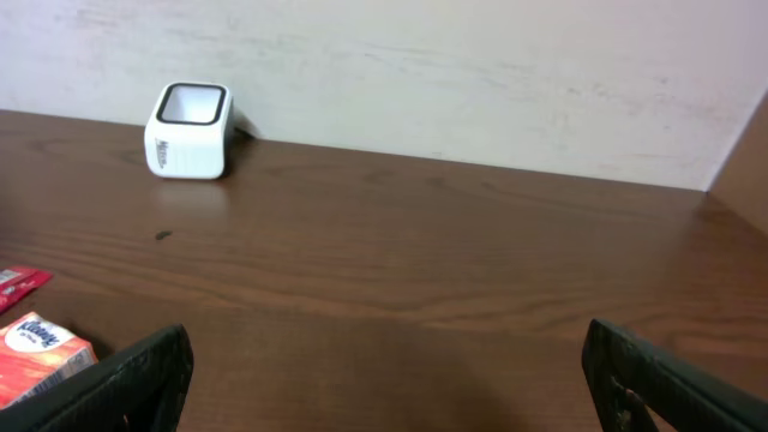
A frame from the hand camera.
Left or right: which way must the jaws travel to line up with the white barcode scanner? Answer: left
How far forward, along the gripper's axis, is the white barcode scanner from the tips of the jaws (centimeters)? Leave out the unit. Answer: 37.9
